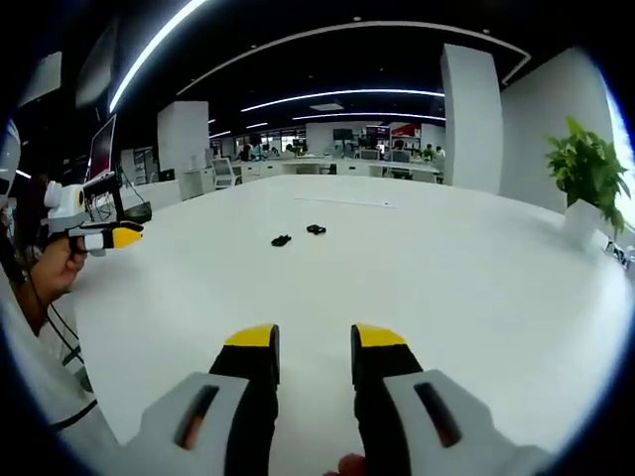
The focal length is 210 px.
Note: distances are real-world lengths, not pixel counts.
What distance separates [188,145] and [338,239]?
5.004 m

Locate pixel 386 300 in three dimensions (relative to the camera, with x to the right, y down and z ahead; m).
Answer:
(0.066, 0.060, 0.186)

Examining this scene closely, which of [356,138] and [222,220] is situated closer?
[222,220]

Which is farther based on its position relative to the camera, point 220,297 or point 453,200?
point 453,200

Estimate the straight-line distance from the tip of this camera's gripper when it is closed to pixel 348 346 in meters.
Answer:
0.029

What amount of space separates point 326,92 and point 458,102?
3.038 metres

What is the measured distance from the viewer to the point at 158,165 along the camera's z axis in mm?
3834

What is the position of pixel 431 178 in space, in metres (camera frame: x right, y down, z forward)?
(2.264, -1.180, 3.596)

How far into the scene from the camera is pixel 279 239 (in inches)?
12.23

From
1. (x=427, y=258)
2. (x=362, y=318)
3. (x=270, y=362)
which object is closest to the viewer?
(x=270, y=362)

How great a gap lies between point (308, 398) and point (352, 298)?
0.108 m

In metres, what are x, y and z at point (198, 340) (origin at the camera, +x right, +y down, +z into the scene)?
(-0.096, 0.083, 0.135)

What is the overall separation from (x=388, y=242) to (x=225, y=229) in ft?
0.951

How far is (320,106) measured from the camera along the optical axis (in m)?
4.631

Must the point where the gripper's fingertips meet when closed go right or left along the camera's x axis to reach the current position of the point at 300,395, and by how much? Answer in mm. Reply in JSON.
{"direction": "left", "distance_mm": 22}

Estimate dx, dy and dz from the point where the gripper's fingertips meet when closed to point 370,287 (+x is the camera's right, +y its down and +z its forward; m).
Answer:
(0.044, -0.005, 0.080)

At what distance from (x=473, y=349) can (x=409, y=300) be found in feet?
0.270

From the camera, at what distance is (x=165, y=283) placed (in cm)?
20.6

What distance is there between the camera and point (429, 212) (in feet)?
1.443

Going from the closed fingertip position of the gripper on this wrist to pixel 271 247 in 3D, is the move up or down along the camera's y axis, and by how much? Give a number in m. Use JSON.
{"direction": "up", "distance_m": 0.042}

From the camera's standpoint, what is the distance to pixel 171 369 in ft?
0.335

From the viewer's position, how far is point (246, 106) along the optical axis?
462.1cm

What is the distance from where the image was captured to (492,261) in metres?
0.233

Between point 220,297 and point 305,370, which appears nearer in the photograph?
point 305,370

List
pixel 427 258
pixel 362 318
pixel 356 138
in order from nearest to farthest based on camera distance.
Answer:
pixel 362 318 < pixel 427 258 < pixel 356 138

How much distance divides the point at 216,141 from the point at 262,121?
4.688 ft

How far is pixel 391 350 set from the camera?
7.9 centimetres
